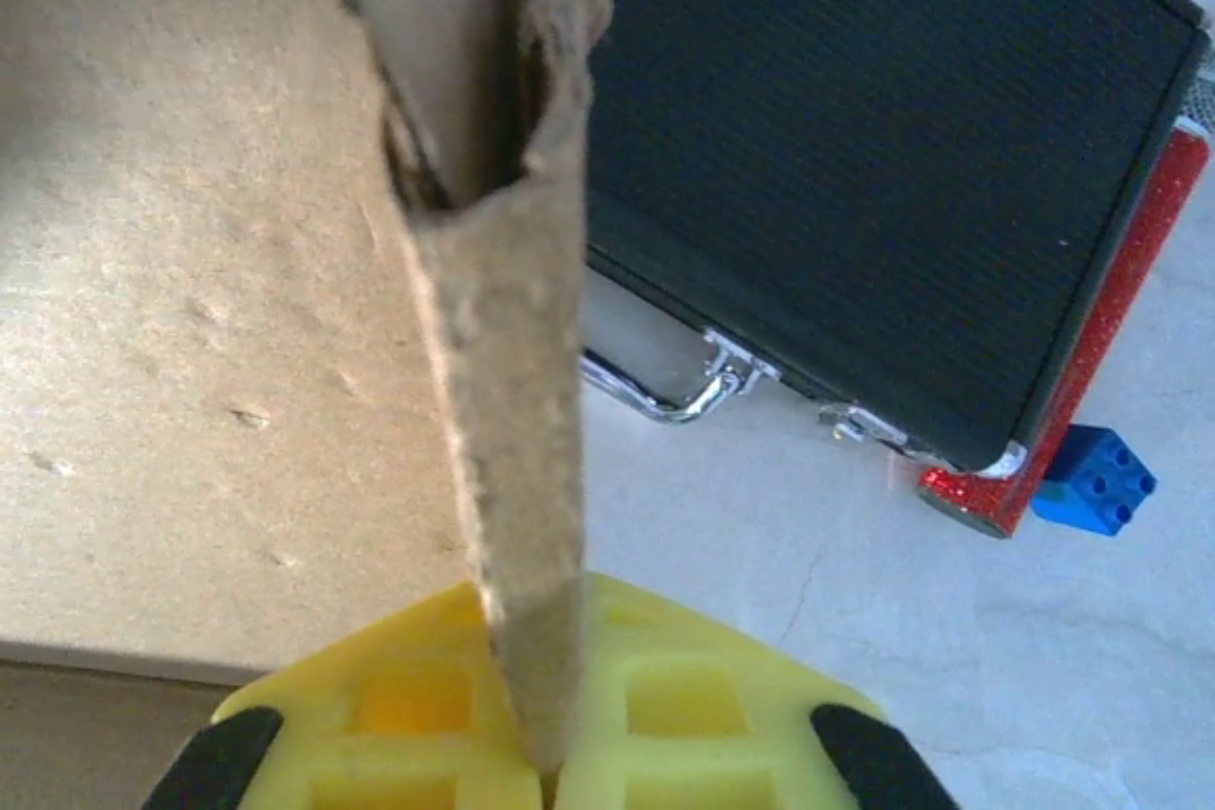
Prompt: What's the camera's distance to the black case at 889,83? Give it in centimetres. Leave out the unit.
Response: 28.9

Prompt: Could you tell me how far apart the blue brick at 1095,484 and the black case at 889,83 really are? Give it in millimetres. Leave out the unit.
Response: 187

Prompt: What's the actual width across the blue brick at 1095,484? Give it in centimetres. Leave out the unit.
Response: 3.7

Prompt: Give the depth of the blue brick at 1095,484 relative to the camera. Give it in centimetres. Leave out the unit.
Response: 33.2

